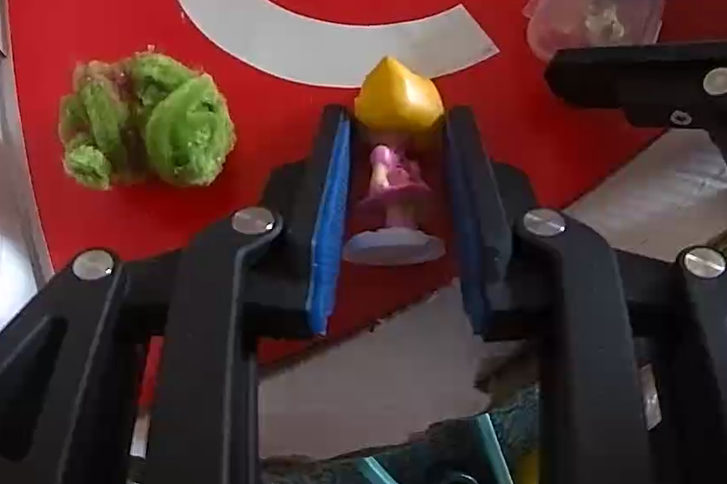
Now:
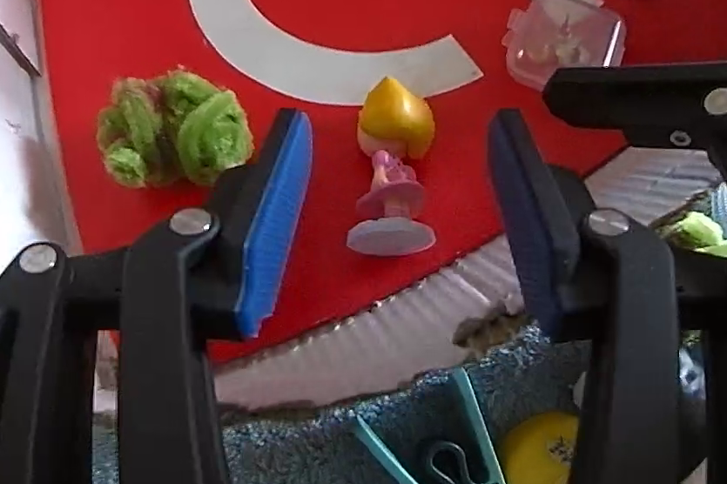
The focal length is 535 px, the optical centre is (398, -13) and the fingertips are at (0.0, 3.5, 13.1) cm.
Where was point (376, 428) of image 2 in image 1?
[381, 458]
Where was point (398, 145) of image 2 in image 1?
[400, 138]
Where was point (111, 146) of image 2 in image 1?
[72, 141]
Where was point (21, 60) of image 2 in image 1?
out of view
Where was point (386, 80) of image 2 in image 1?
[386, 61]
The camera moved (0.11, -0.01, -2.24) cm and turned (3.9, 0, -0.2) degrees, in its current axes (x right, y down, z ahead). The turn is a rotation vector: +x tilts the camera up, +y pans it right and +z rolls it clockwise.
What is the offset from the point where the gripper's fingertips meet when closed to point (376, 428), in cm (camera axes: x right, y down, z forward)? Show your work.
In image 1: (381, 458)
Lens distortion: too large to triangulate
Estimated depth ≈ 10.1 cm
Right of the camera ≈ -0.6 cm
Down from the camera ≈ 11.1 cm
Offset = (right, down, depth) - fingertips = (-0.6, 11.1, 10.1) - (0.0, 3.5, 13.1) = (-0.6, 7.6, -3.0) cm
Between the fingers? no
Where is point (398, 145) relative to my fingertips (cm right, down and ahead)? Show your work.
In image 1: (400, 138)
Lens distortion: small
With the camera's turn undone = (400, 138) rotated by (-3.9, 0, 0.2) degrees = (399, 178)
Disparity in y = 178 - 145 = 33 px
Pixels from centre = 178 - (-13) = 191 px
Depth = (focal length · move down - pixels from centre · move ahead) / disparity = (535 · (-0.01) - 191 · (-2.24)) / 33 = (-5.35 - (-427.84)) / 33 = 422.49 / 33 = 12.8 cm
Right of the camera = (x - centre x) · depth / focal length = (398 - 398) · 12.8 / 535 = 0.0 cm
Down from the camera = (y - centre y) · depth / focal length = (145 - (-13)) · 12.8 / 535 = 3.8 cm
Offset = (right, down, depth) - fingertips = (0.0, 3.8, 12.8) - (0.0, 3.5, 13.1) = (0.0, 0.3, -0.3) cm
Between the fingers? yes
